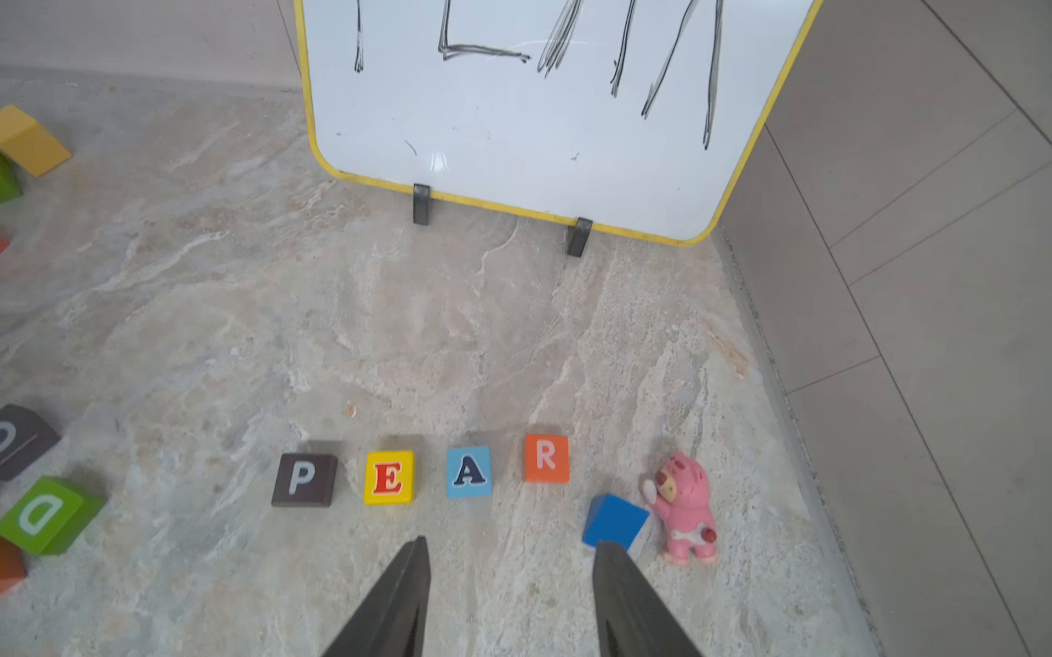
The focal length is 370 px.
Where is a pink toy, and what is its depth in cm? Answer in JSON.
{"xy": [677, 498], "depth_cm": 24.7}
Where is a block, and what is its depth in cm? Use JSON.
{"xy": [304, 482], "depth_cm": 23.1}
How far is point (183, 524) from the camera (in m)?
0.227
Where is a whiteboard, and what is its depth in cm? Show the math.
Pixel: (484, 128)
Endpoints: (308, 122), (762, 122)
Size in the image = 762 - 308 = 454 px
Physical size ≈ 35.7 cm
Distance = focal length · physical size / size in the image = 370 · 35.7 / 454 = 29.1 cm
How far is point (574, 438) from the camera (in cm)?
28.2
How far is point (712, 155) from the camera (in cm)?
30.3
